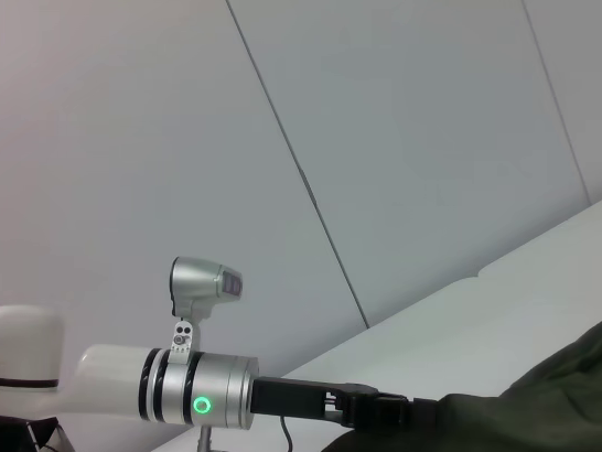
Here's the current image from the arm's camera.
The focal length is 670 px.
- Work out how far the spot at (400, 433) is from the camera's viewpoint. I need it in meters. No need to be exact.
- 0.52 m.
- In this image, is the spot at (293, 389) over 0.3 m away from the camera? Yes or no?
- Yes.
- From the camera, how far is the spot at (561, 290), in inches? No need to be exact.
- 30 in.
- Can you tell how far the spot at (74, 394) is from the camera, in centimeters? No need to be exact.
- 50 cm.
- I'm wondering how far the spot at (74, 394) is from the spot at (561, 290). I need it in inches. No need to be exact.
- 21 in.
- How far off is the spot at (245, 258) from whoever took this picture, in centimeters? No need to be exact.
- 87 cm.
